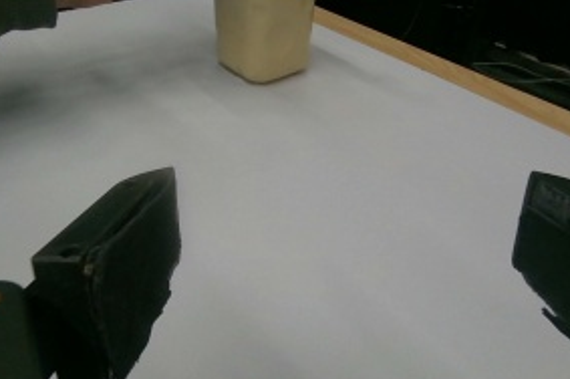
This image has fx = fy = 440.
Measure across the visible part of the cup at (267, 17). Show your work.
True size ≈ 9.6 cm
Edge pixels: (216, 17), (311, 17)
Size in pixels = 311 - 216 = 95 px
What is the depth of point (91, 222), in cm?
7.2
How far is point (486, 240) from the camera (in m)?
0.309
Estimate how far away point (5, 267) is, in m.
0.265
